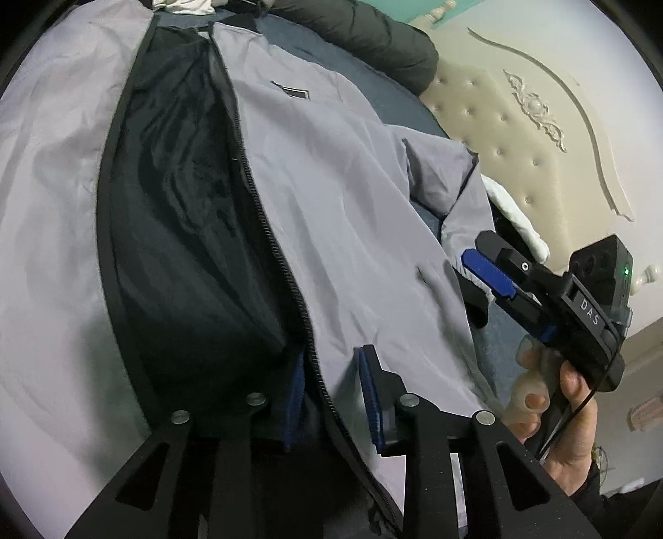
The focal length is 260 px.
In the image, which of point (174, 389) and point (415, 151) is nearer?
point (174, 389)

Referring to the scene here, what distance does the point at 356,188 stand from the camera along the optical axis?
176mm

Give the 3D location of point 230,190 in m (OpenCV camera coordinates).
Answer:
(-0.054, -0.047, 0.120)

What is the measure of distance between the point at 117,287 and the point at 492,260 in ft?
0.693

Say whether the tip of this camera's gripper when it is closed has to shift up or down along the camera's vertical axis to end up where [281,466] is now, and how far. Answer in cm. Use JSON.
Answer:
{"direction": "down", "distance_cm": 4.1}

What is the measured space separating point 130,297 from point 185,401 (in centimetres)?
4.7

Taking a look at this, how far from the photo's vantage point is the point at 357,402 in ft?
0.378

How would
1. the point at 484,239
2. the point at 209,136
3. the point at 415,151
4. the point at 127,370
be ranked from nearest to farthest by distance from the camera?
the point at 127,370, the point at 209,136, the point at 484,239, the point at 415,151

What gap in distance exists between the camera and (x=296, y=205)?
5.19 inches

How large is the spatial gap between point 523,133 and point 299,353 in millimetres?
967

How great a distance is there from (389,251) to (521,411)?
192mm

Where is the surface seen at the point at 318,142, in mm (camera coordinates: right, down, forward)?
(-11, -98, 162)

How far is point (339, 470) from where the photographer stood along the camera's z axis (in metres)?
0.096

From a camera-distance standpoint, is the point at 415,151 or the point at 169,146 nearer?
the point at 169,146

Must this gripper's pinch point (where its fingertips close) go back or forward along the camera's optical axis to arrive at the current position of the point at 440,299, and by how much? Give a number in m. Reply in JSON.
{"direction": "forward", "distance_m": 0.081}

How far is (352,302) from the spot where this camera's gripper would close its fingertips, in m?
0.026

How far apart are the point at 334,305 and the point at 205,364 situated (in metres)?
0.067

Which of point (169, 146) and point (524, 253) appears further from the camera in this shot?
point (524, 253)

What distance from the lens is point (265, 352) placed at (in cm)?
10.4

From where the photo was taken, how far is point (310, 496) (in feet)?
0.271

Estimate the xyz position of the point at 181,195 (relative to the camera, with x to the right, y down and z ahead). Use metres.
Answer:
(-0.073, -0.042, 0.103)

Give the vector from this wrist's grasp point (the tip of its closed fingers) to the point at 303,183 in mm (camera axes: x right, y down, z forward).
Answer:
(-17, -93, 14)

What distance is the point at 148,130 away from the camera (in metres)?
0.096

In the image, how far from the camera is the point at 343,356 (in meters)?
0.121

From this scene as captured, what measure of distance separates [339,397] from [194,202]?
11.5 centimetres

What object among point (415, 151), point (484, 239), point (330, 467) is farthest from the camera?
point (415, 151)

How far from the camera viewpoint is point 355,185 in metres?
0.176
